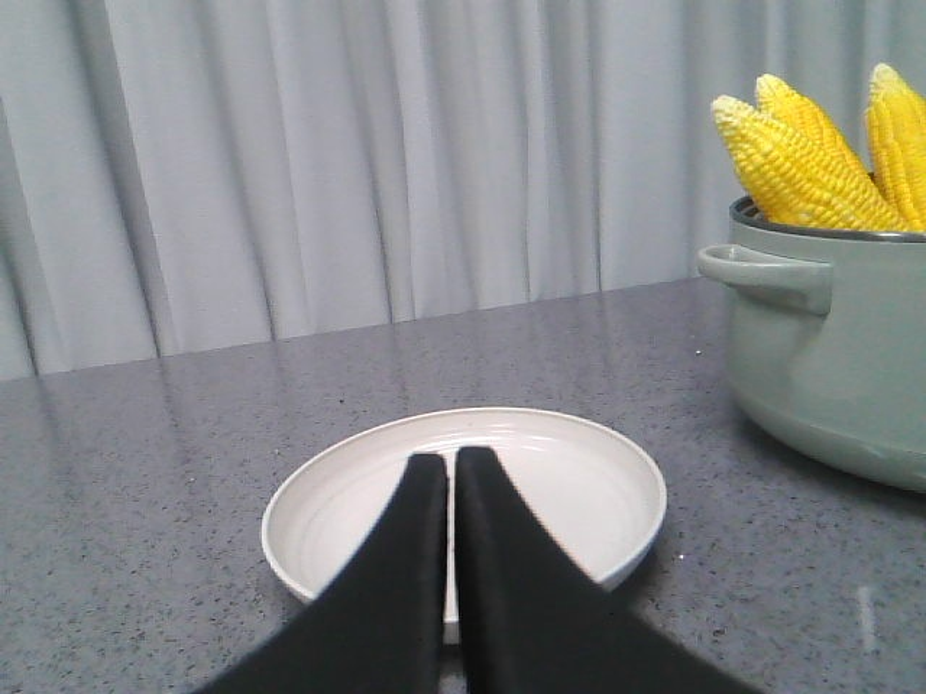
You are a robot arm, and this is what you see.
<question>Considering only horizontal position, should the corn at x=796, y=180 be moved right or left to be centred in the frame?</question>
<answer>Left.</answer>
<question>Going from the white plate at x=589, y=483 to the corn at x=796, y=180, what are the camera-frame left/right, up/down and forward/back distances? Round it.</question>
<answer>Right by 0.10 meters, up by 0.16 meters, back by 0.02 meters.</answer>
